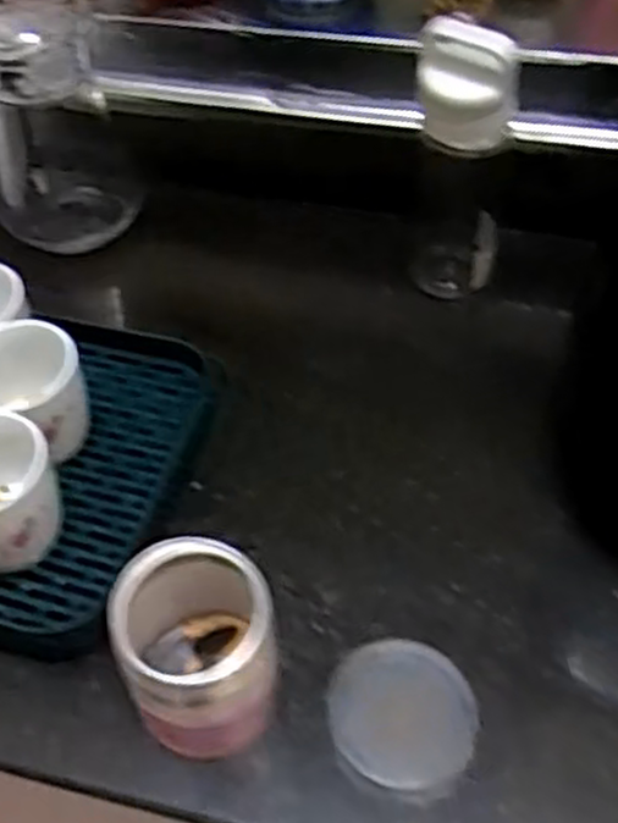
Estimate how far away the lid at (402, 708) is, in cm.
55.4
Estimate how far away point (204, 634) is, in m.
0.505
